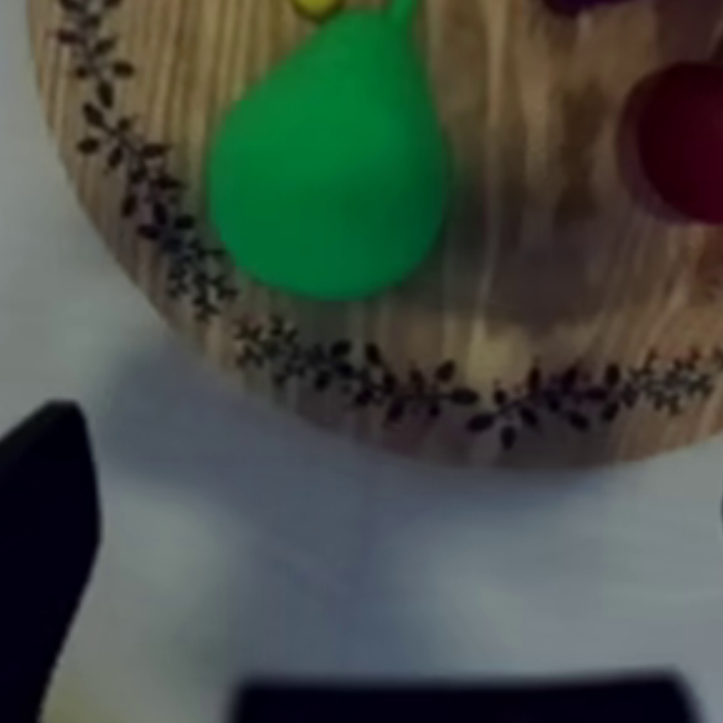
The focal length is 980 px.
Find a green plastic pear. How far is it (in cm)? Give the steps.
Position in the image: (327, 156)
Opposite edges: (303, 46), (352, 300)
Span in pixels = √((352 - 303)² + (300 - 46)²) = 259 px
Real span ≈ 7.3 cm
Depth = focal length × real span / span in pixels = 980 × 7.3 / 259 = 27.6 cm
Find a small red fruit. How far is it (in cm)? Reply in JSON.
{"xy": [721, 121], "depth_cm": 25.9}
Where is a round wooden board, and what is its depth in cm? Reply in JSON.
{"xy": [598, 322], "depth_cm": 31.6}
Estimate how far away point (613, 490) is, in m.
0.335
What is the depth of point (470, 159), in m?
0.312
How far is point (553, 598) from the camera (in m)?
0.347
